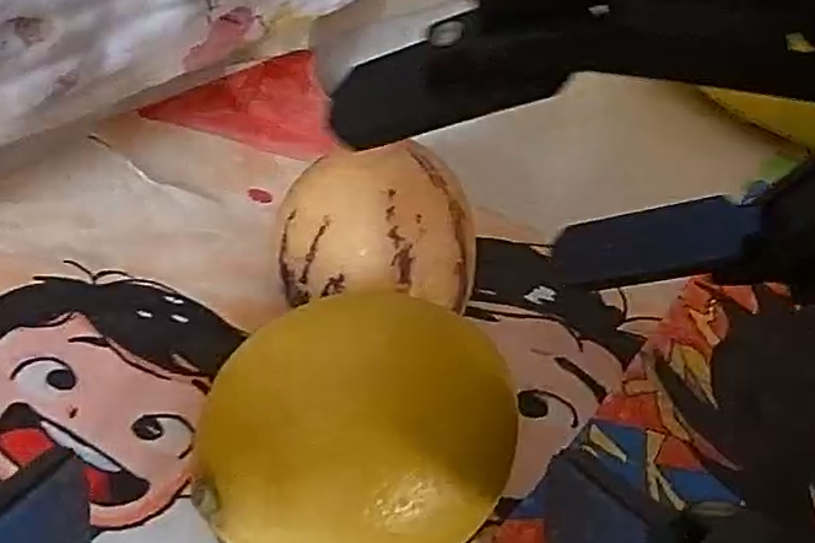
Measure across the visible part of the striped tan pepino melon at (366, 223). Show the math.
Real size ≈ 4.7 cm
Opposite edges: (278, 219), (474, 228)
Size in pixels = √((474 − 278)² + (228 − 219)²) = 196 px
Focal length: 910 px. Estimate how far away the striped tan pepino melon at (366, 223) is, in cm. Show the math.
Distance = focal length × real size / size in pixels = 910 × 4.7 / 196 = 21.8 cm
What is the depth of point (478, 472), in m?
0.156
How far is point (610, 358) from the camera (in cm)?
24.6
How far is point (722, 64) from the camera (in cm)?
12.8
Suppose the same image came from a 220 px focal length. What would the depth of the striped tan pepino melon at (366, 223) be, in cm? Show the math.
Distance = focal length × real size / size in pixels = 220 × 4.7 / 196 = 5.3 cm
